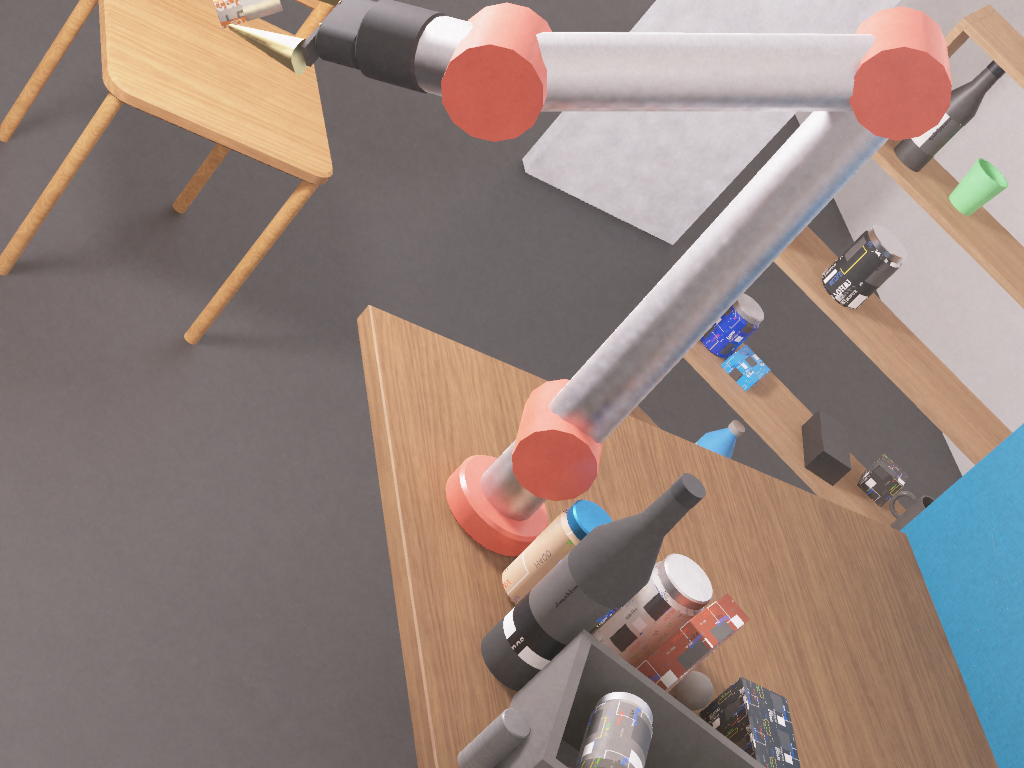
Measure how far the bottle near (585, 587) and the ball near (694, 691) are from each other. No need to be exact.
roughly 0.3m
Measure how far the spot at pixel (982, 502) and the spot at pixel (665, 546) are from each other. No need to be exact.
roughly 0.6m
Measure how far the spot at pixel (914, 638) and the jar near (657, 609) are from each other. No need to be exact.
roughly 0.7m
Measure how far the spot at pixel (475, 507) and the spot at pixel (755, 95) are from each other. No need to be exact.
roughly 0.6m
